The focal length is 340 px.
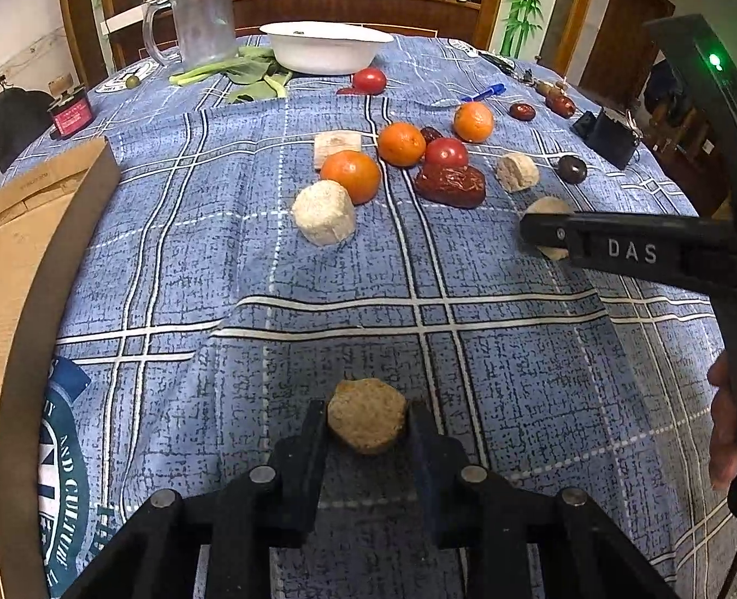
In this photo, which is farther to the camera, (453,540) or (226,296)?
(226,296)

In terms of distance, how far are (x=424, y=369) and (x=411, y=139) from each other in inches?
5.76

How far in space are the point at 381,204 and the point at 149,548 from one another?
19.3 cm

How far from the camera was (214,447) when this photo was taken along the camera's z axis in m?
0.112

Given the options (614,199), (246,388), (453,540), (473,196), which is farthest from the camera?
(614,199)

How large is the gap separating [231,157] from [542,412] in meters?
0.249

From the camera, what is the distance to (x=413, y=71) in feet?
1.133

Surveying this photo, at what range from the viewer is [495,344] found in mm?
148

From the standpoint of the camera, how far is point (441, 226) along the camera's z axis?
190 mm

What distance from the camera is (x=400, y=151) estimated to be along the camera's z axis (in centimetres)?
20.3

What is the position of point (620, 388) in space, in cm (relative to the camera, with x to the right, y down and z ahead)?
(13.4, 4.5, 13.6)

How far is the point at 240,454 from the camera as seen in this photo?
11.2 cm

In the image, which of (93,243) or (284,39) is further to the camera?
(284,39)

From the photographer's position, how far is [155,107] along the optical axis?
28.1 cm

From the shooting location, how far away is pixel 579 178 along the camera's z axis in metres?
0.232

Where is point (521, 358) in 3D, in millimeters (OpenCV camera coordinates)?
(72, 27, 144)

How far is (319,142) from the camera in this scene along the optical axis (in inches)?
7.55

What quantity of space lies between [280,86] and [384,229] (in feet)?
0.725

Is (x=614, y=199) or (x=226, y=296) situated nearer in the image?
(x=226, y=296)

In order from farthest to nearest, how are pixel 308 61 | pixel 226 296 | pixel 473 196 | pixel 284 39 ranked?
1. pixel 308 61
2. pixel 284 39
3. pixel 473 196
4. pixel 226 296

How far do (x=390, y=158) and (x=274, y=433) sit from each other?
0.589 ft

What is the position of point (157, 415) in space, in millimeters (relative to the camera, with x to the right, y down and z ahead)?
(-90, 47, 115)

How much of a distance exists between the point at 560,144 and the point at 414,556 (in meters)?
0.368
